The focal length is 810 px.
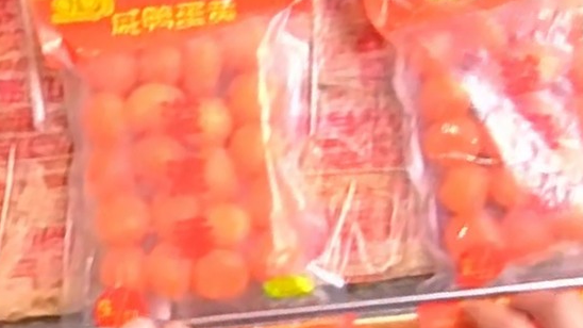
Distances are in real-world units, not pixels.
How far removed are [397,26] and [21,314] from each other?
255 mm

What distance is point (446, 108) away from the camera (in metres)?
0.433

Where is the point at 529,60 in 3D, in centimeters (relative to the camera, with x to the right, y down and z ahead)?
(12.5, -5.4, 42.7)

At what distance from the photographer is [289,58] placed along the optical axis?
0.442m

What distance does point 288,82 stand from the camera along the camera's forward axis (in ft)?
1.444

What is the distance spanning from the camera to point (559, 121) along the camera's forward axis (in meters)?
0.421

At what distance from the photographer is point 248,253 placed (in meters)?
0.422

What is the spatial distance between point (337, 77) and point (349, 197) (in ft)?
0.224

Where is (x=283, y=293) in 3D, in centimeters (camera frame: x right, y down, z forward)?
(-0.4, 6.6, 41.5)

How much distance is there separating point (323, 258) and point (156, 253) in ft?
0.288

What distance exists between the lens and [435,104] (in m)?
0.434

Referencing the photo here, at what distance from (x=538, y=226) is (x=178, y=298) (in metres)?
0.190

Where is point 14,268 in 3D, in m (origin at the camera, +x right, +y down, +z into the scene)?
(-0.149, 0.056, 0.435)

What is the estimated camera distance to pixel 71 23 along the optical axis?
1.454 feet

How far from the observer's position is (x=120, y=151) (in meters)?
0.427

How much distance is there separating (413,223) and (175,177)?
0.129 m

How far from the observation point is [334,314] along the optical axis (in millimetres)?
416

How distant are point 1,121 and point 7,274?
0.280 ft
